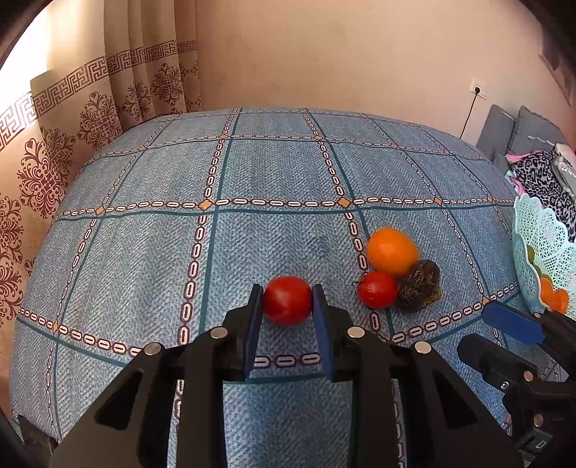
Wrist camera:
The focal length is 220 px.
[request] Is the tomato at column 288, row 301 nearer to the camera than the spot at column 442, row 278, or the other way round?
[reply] Pretty sure it's the tomato at column 288, row 301.
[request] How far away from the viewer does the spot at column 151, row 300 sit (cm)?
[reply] Roughly 12.9 cm from the viewpoint.
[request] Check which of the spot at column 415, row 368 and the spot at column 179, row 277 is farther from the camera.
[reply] It would be the spot at column 179, row 277.
